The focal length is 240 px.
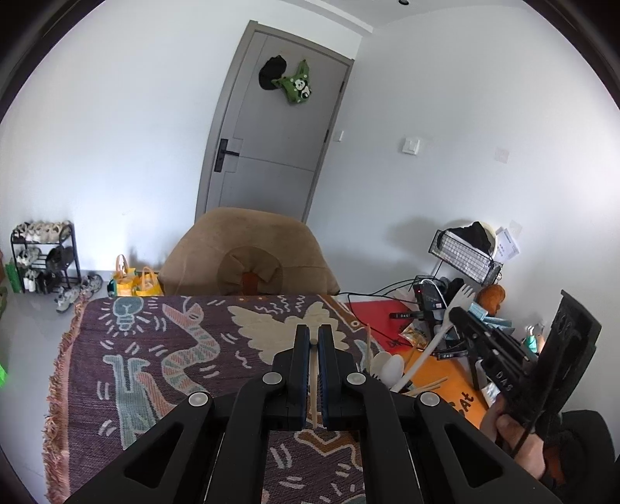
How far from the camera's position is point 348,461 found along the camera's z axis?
0.908 feet

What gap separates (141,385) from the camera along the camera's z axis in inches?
11.04

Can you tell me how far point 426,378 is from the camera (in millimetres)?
489

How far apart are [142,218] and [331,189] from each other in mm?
1368

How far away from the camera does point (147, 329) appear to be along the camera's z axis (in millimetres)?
386

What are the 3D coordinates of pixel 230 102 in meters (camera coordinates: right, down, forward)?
(-0.530, -1.087, 1.208)

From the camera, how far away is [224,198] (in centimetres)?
155.5

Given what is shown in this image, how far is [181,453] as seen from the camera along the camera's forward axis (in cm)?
4.0

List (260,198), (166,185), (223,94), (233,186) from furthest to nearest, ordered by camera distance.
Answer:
(260,198), (233,186), (166,185), (223,94)

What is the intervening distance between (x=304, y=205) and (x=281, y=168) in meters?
0.37

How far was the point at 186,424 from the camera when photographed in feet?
0.17

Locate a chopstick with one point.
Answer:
[313, 384]

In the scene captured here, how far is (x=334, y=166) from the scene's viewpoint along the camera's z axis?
1.60 meters

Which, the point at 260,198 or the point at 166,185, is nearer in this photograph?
the point at 166,185

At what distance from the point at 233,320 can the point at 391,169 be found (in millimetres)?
1082

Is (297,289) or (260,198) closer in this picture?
(297,289)

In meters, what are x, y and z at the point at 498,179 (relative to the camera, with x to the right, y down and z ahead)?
(0.706, -0.339, 0.647)

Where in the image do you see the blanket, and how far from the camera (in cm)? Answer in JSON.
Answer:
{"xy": [155, 368], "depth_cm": 32.1}

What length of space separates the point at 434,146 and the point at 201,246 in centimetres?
105.5
